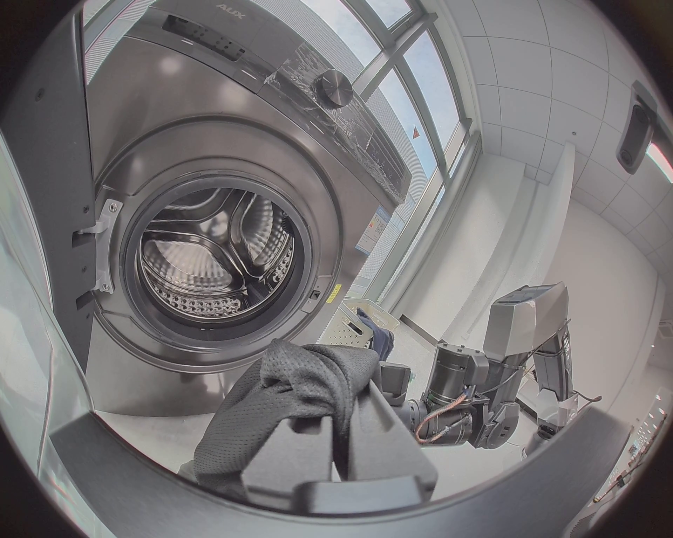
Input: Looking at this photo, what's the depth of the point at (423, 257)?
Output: 210.2 centimetres
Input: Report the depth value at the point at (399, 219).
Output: 189.8 centimetres
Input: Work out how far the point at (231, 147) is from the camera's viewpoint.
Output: 18.3 centimetres
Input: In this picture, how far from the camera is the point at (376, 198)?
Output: 36.7 centimetres
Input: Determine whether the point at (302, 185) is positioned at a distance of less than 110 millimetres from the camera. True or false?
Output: False
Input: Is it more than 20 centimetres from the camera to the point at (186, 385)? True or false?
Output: True
